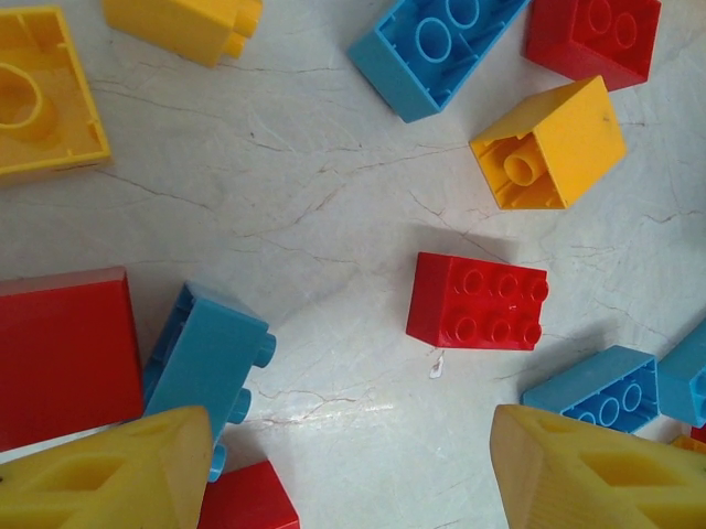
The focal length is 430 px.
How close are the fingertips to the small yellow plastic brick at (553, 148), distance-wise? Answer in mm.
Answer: About 113 millimetres straight-line.
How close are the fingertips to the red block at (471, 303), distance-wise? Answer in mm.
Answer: About 76 millimetres straight-line.
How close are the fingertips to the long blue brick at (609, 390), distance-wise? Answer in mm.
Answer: About 155 millimetres straight-line.
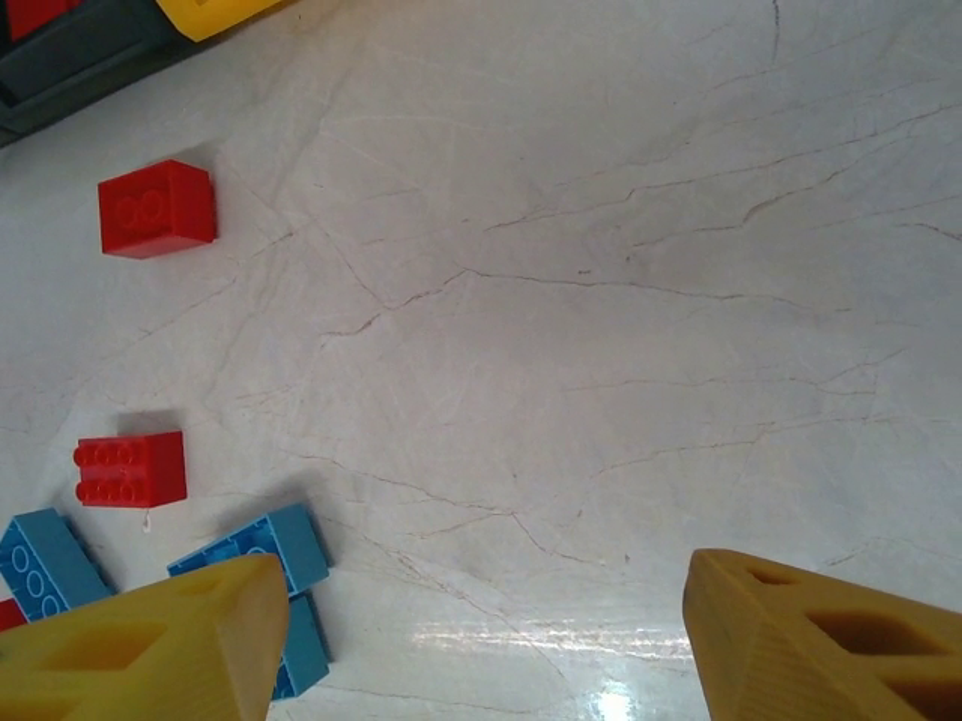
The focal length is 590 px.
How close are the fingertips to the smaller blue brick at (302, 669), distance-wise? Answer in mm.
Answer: About 167 millimetres straight-line.
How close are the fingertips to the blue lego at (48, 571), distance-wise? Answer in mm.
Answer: About 283 millimetres straight-line.
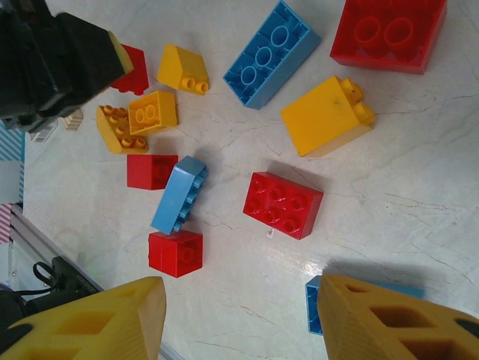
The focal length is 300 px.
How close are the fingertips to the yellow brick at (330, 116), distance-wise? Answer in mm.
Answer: About 112 millimetres straight-line.
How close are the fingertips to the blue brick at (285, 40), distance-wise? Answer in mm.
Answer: About 159 millimetres straight-line.
